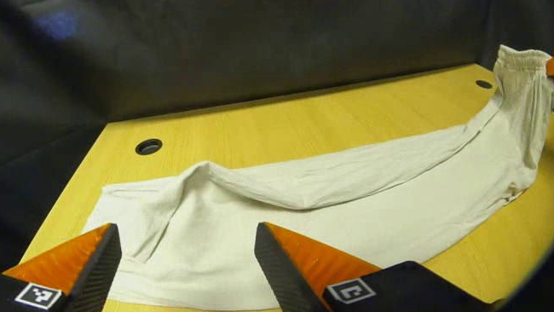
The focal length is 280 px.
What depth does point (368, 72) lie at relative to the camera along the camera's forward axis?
614 mm

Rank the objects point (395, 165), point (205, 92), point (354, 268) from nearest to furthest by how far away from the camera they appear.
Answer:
point (354, 268) < point (395, 165) < point (205, 92)

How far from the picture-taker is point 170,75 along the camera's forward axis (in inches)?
18.99

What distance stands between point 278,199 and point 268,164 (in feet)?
0.407

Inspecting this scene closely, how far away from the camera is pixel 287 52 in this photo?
0.514m

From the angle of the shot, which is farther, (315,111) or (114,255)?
(315,111)

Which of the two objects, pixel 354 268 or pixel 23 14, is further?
pixel 23 14

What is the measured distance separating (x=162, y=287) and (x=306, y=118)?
0.416 m

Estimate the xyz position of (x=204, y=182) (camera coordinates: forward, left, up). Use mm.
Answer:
(313, 83, -37)

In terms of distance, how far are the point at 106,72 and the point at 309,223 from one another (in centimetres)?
47.1

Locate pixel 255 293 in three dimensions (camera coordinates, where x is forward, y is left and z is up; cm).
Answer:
(22.6, 0.8, -14.5)

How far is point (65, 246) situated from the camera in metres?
0.093

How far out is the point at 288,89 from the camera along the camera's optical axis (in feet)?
1.936

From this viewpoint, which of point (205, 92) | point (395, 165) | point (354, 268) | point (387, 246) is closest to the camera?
point (354, 268)

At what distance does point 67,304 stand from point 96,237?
6.0 centimetres

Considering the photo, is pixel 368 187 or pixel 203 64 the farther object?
pixel 203 64

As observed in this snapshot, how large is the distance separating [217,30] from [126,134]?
319 mm

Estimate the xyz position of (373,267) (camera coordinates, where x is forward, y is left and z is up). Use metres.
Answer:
(0.106, -0.046, -0.055)

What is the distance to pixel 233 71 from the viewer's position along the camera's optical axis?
20.24 inches

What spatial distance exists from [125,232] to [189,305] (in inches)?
5.00

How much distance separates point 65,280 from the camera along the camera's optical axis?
0.229 feet

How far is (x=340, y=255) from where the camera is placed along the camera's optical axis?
11.8 cm

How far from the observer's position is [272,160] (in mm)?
431
